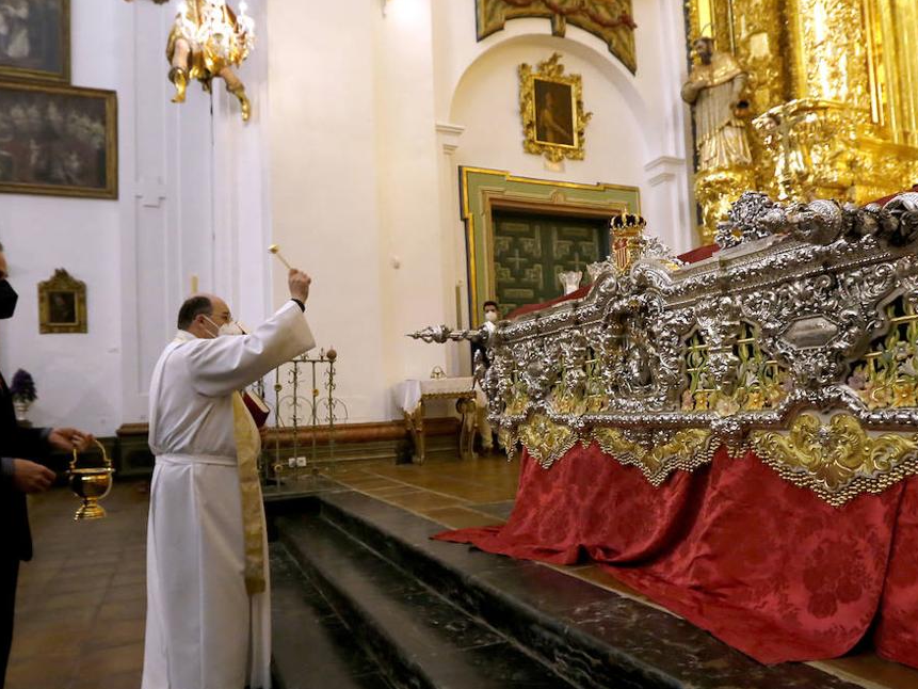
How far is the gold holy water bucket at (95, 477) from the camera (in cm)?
201.2
